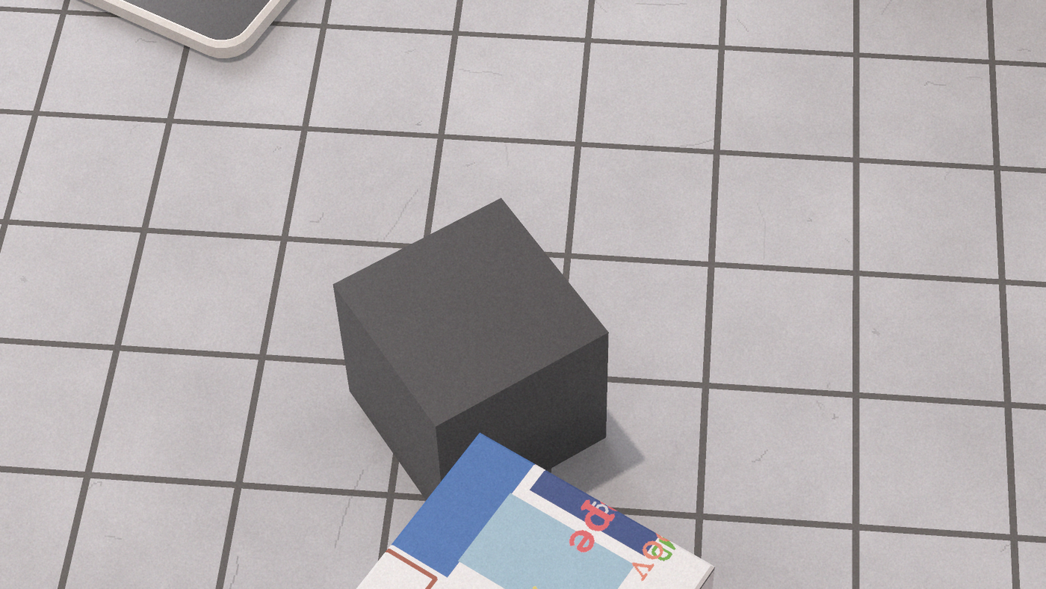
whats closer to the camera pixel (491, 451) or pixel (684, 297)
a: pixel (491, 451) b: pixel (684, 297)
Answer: a
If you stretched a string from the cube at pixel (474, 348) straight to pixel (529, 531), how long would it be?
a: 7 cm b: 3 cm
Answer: a
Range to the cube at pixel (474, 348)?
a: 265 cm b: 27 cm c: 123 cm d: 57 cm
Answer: d
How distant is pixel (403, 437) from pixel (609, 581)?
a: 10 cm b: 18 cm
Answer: a
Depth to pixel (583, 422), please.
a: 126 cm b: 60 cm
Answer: b
